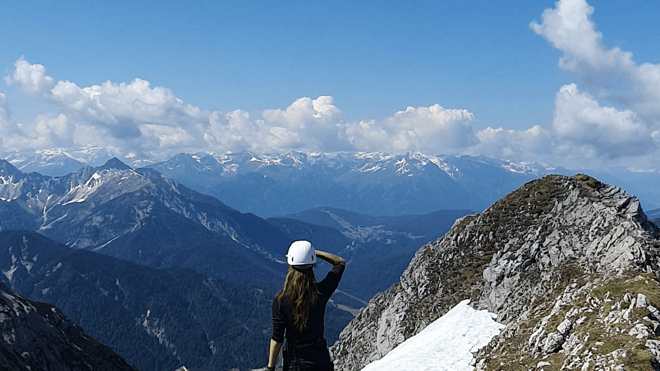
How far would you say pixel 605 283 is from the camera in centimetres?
3767

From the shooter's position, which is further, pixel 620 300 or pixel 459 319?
pixel 459 319

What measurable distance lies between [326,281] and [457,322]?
43.3 m

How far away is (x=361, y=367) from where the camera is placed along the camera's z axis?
63.9 m

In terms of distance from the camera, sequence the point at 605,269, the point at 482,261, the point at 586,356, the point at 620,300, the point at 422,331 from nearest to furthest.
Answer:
the point at 586,356 < the point at 620,300 < the point at 605,269 < the point at 422,331 < the point at 482,261

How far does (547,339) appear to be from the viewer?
31.6 metres

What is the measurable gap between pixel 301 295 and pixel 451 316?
47.3 meters

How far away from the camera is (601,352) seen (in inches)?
1038

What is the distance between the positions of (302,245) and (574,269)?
46.1 meters

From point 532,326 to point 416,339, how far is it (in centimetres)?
1533

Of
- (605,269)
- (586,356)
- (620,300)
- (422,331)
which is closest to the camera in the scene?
(586,356)

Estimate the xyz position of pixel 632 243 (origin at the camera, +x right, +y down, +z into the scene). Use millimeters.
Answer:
(25283, 5056, 44364)

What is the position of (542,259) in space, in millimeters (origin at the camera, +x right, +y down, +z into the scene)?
(21859, 7824, 53953)

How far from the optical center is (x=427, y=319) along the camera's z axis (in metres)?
59.1

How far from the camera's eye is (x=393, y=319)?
220 ft

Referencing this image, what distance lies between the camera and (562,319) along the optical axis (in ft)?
112

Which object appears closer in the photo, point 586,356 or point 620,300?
point 586,356

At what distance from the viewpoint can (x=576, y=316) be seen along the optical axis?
107ft

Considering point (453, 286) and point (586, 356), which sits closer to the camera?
point (586, 356)

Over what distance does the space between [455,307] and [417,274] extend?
13292 millimetres

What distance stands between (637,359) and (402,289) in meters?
47.8

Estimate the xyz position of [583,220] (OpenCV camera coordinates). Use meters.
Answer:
(26.86, 3.88, 56.13)

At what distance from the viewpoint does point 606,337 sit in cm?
2788
